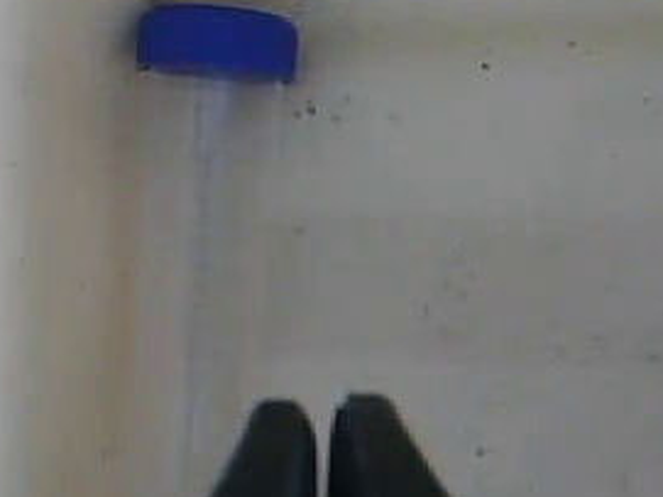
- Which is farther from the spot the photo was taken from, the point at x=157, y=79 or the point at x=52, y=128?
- The point at x=157, y=79
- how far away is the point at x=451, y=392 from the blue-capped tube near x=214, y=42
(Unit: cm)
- 9.0 cm
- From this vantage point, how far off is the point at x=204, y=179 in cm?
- 27.2 cm
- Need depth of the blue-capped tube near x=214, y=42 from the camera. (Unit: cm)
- 24.6 cm
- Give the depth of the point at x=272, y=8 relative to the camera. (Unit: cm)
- 27.0 cm
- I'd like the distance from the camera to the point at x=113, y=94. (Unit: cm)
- 26.3 cm
